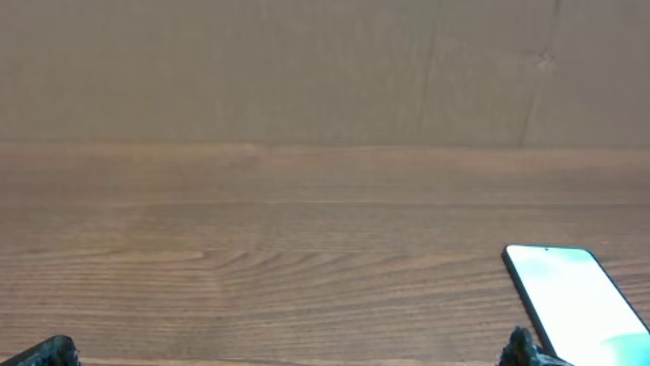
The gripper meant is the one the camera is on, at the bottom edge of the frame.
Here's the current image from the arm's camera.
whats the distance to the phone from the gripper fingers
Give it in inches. 12.1 inches
